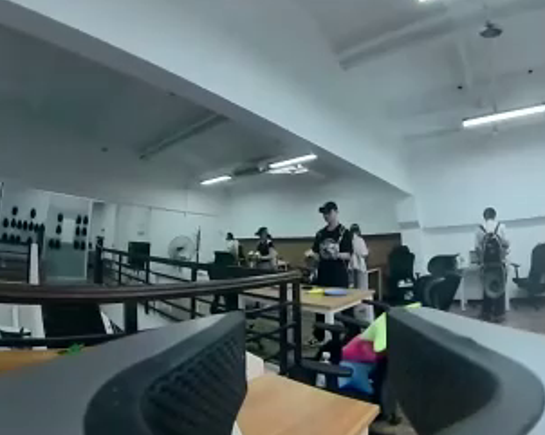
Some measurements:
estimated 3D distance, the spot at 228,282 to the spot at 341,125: 2.16 m
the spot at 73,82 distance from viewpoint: 3.40 m
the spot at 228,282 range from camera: 1.71 m
